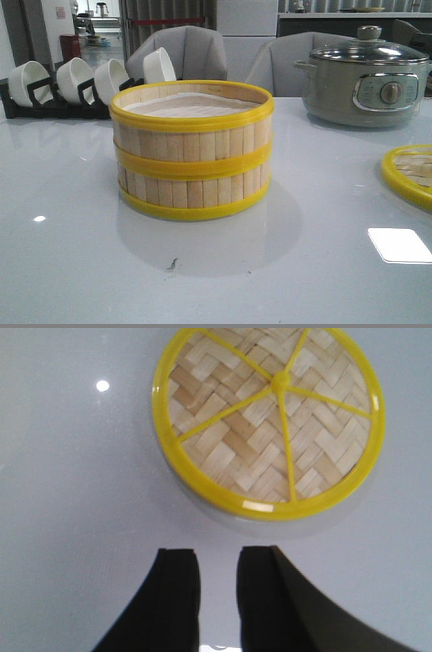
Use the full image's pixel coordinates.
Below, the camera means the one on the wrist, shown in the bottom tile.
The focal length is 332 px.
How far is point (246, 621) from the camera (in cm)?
8.5
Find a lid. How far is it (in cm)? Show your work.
Position in the image: (268, 420)
Edge pixels: (154, 424), (384, 424)
Span in pixels = 384 − 154 = 230 px
Real span ≈ 21.4 cm
Depth = focal length × real span ÷ span in pixels = 332 × 21.4 ÷ 230 = 30.9 cm
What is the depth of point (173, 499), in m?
0.294
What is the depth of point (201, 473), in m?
0.280
